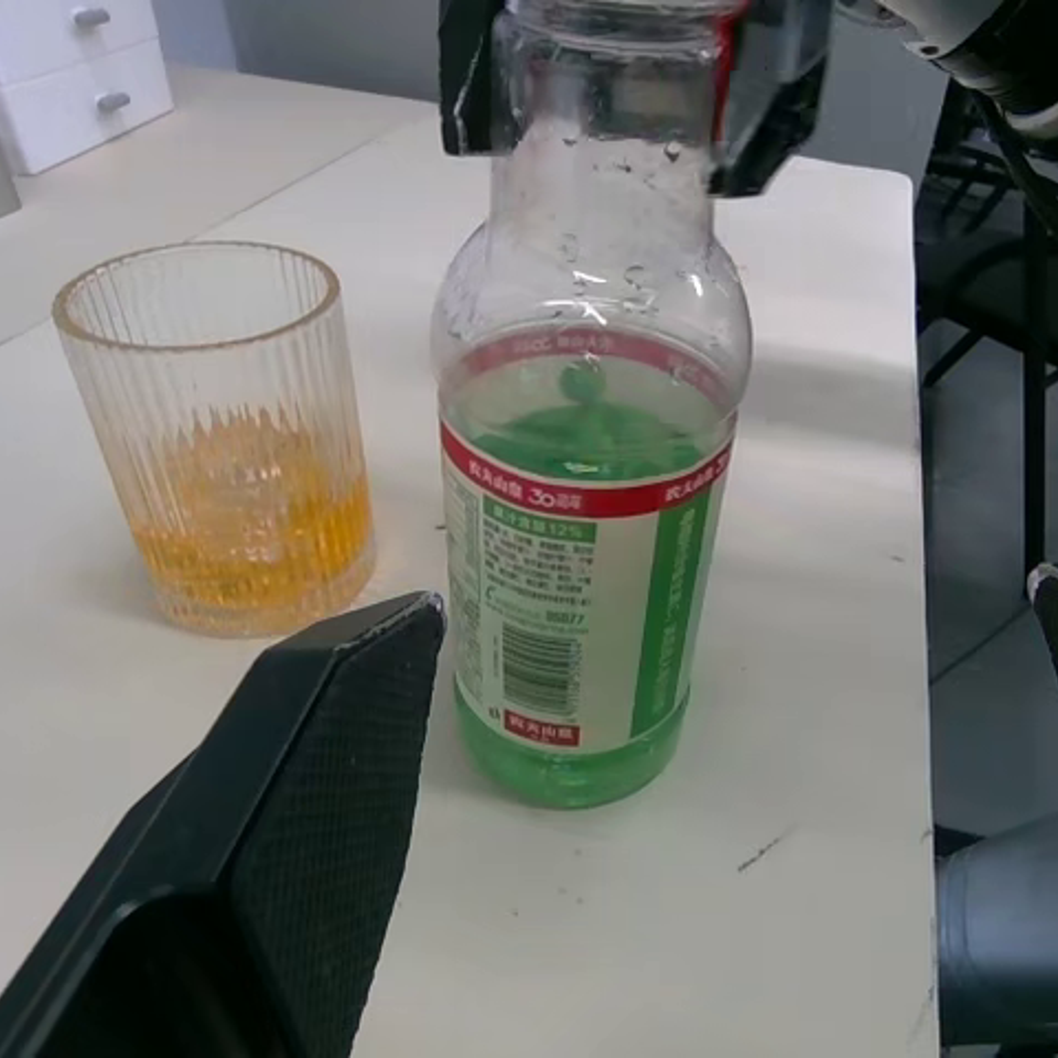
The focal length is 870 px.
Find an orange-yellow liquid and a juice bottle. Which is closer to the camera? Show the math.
Orange-yellow liquid: at (254, 541), depth ≈ 23.7 cm
Juice bottle: at (594, 331), depth ≈ 15.4 cm
Depths: 15.4 < 23.7
Closer to the camera: juice bottle
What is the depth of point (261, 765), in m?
0.062
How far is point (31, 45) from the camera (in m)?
0.497
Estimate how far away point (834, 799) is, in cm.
22.7
